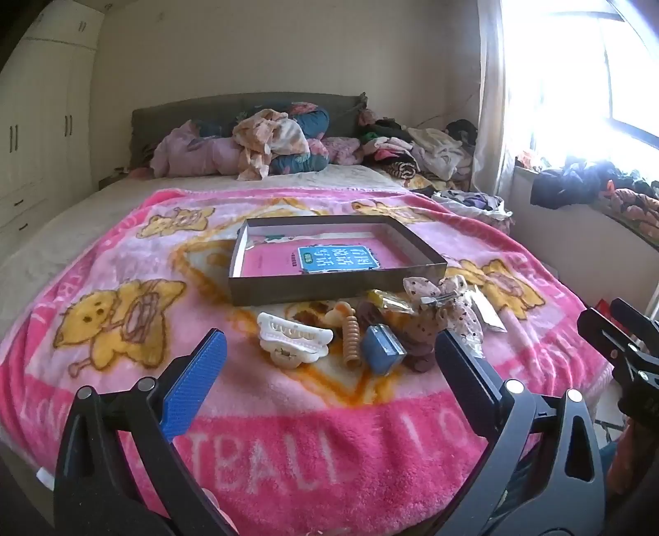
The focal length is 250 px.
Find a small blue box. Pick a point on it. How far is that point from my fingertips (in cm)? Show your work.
Where the fingertips would meet: at (328, 328), depth ≈ 13.1 cm
Small blue box: at (383, 349), depth ≈ 22.1 cm
Forward = object depth − fingertip depth = 22.1 − 13.1 = 9.0 cm
Right of the fingertips ≈ 5.1 cm
Down from the fingertips ≈ 4.5 cm
Total distance = √(forward² + right² + down²) = √(9.0² + 5.1² + 4.5²) = 11.3 cm
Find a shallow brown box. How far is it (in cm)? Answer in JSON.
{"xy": [330, 287], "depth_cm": 31.4}
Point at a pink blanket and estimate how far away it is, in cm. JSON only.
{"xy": [330, 445], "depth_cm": 16.0}
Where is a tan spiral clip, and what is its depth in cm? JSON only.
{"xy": [351, 340], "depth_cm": 24.6}
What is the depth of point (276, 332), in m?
0.232
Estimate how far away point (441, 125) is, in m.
2.105
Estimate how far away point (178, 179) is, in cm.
120.7
